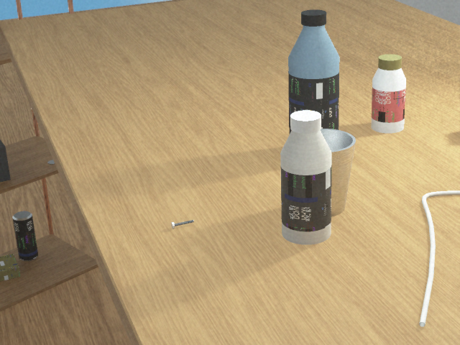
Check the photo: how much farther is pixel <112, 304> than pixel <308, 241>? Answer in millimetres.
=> 1296
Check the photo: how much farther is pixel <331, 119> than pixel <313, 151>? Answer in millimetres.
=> 211
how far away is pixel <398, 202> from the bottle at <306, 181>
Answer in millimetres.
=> 157
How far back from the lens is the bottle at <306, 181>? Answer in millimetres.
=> 824
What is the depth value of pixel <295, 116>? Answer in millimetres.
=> 824
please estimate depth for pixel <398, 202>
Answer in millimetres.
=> 933
